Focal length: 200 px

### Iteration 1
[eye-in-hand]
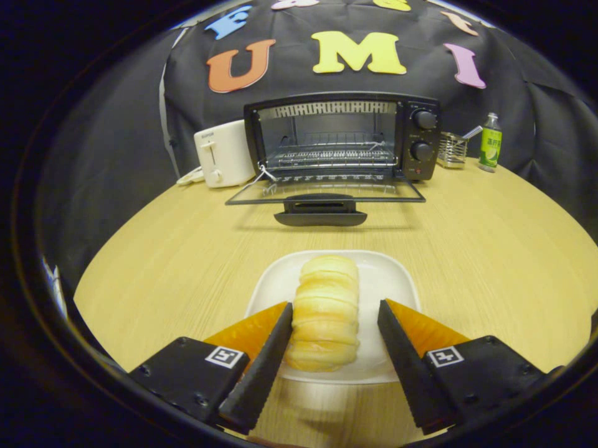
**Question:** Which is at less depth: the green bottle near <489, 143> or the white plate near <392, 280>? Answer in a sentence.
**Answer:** The white plate is the nearer one.

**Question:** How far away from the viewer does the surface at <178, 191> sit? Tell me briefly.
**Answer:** 521 mm from the camera.

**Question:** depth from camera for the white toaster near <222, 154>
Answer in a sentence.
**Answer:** It's 385 mm away.


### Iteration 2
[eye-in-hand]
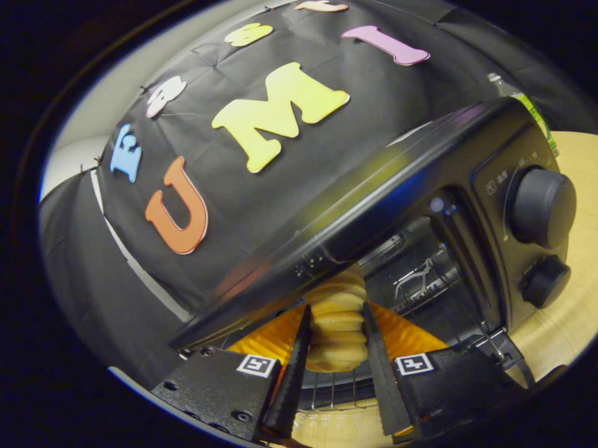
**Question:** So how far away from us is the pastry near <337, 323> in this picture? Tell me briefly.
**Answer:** 106 mm or so.

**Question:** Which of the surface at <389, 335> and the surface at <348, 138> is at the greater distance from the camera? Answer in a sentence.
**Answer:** The surface at <348, 138> lies farther out.

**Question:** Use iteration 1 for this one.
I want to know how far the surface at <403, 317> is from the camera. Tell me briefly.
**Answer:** About 100 mm.

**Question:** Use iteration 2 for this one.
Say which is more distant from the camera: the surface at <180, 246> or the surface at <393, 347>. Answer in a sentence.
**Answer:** I think the surface at <180, 246>.

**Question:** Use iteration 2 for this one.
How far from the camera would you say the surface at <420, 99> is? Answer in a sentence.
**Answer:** It's 407 mm away.

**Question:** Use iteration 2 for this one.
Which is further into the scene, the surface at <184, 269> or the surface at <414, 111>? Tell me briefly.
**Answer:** The surface at <184, 269>, I'd say.

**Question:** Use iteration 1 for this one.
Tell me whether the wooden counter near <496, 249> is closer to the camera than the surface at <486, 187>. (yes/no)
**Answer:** Yes

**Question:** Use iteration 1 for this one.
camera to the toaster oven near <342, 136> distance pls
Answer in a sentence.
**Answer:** The toaster oven near <342, 136> sits about 532 mm away.

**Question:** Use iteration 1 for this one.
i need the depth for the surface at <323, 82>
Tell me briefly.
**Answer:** Approximately 577 mm.

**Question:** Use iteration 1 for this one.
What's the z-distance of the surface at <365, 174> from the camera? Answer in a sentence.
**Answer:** I'd say 334 mm.

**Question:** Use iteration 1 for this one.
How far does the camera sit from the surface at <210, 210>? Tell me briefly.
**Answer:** 365 mm from the camera.

